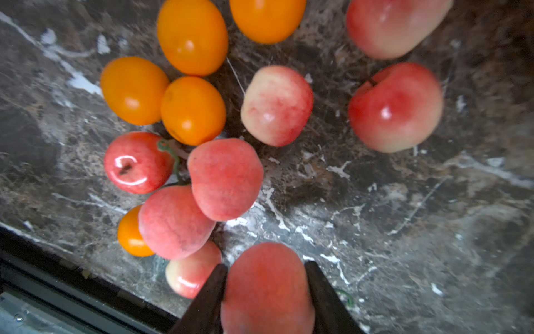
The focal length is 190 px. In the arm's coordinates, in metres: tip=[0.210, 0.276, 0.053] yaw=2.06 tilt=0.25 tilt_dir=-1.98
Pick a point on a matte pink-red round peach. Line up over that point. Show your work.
Matte pink-red round peach: at (267, 291)
Spot straight below the gripper: (276, 226)
Error right in the image: about 0.003 m
Error up in the image: about 0.013 m (measured in the arm's xy plane; from this camera angle, the point appears below the landing spot)
Image right, in the arm's axes = (cos(yaw), sin(yaw)) = (cos(2.06), sin(2.06)) = (-0.470, 0.883)
Image up, in the arm's axes = (-sin(yaw), cos(yaw)) = (-0.883, -0.470)
Move = error right * image right + error up * image up = 0.003 * (-0.470, 0.883) + 0.013 * (-0.883, -0.470) = (-0.013, -0.003) m
Target = tip + move = (0.210, 0.276) + (-0.013, -0.003) = (0.197, 0.273) m
Length of the move = sqrt((-0.013)^2 + (-0.003)^2) = 0.013 m
Already lined up (within 0.02 m)? 0.013 < 0.02, so yes
